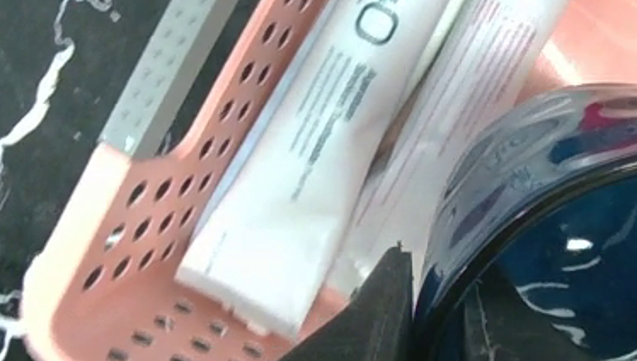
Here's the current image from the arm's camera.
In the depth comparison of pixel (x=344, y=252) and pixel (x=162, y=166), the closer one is pixel (x=162, y=166).
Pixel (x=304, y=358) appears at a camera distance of 9.0 cm.
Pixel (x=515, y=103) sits 24.9 cm from the camera.
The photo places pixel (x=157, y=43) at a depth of 20.9 cm.
